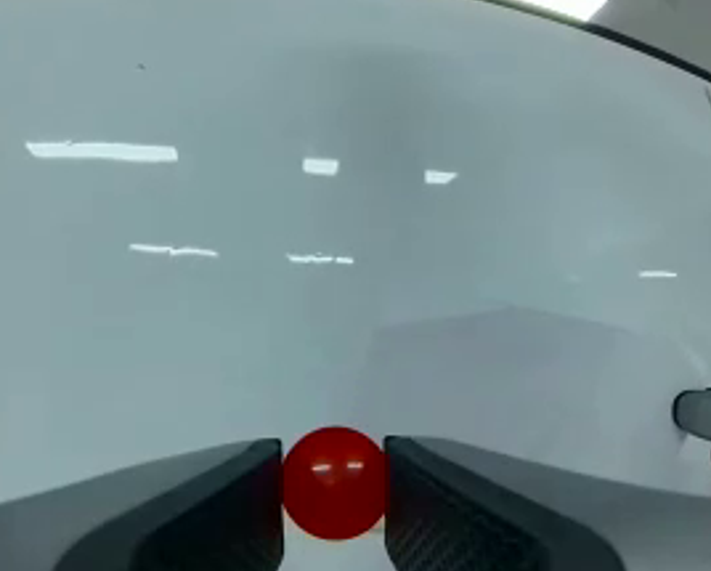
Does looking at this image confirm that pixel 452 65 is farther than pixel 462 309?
Yes

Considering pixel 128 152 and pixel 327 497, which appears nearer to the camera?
pixel 327 497

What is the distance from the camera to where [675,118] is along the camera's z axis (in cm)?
39.8

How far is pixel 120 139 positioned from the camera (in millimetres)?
258

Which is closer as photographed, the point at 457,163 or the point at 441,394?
the point at 441,394

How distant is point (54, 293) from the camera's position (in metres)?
0.229

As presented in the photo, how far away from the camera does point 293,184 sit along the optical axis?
0.912 feet

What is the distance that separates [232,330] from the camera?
9.85 inches

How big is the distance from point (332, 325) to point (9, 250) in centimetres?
23.5

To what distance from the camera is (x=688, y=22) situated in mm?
1967

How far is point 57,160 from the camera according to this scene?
245mm

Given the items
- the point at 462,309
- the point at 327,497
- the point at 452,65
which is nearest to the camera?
the point at 327,497

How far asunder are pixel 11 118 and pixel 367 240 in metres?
0.303

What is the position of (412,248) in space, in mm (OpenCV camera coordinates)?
(41, -27, 287)

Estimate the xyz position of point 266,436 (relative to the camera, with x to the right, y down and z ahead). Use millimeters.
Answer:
(-55, 95, 242)

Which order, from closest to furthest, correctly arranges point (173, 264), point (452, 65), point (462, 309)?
point (173, 264)
point (462, 309)
point (452, 65)

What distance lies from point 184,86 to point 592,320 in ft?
1.257

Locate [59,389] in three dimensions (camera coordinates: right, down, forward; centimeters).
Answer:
(-18.7, 7.0, 21.9)

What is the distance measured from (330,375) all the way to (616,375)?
0.239 metres

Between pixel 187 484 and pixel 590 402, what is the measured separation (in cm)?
31.2

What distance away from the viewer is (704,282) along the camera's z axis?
35.0 cm

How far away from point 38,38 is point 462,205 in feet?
1.317

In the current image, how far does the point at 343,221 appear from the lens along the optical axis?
280mm
